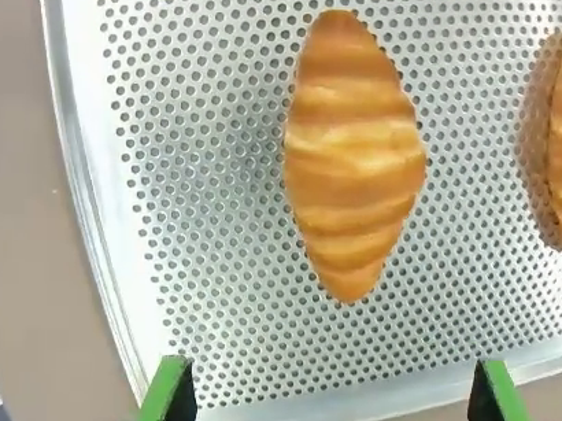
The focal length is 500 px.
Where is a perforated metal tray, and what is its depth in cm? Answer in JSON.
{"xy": [177, 18], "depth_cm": 22.9}
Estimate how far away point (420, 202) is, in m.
0.28
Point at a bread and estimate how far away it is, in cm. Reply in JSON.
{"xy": [354, 159], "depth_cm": 21.7}
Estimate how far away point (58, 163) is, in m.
0.24
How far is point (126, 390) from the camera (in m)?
0.29
